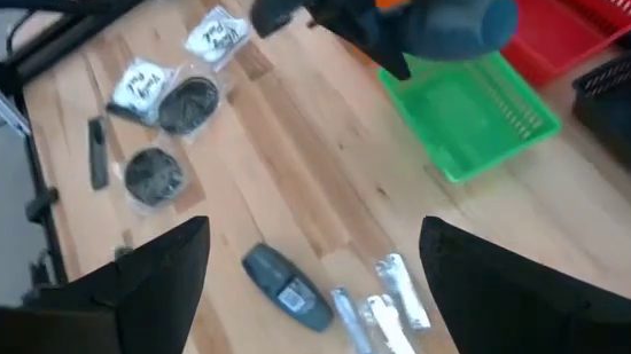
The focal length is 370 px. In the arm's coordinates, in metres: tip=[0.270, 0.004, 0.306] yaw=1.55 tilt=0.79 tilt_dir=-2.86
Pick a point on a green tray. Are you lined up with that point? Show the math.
Green tray: at (475, 111)
Going straight down, the gripper lands at: (378, 293)
Error right in the picture ~ 0.127 m
Error up in the picture ~ 0.195 m
Picture right, in the arm's axes = (cos(yaw), sin(yaw)) = (cos(1.55), sin(1.55)) = (0.021, 1.000)
Picture up, in the arm's axes = (-sin(yaw), cos(yaw)) = (-1.000, 0.021)
Move = error right * picture right + error up * picture up = 0.127 * (0.021, 1.000) + 0.195 * (-1.000, 0.021) = (-0.192, 0.131) m
New position = tip + move = (0.270, 0.004) + (-0.192, 0.131) = (0.078, 0.135) m
Distance to move = sqrt((-0.192)**2 + 0.131**2) = 0.232 m
Lined up (within 0.02 m)? 0.232 >= 0.02, so no
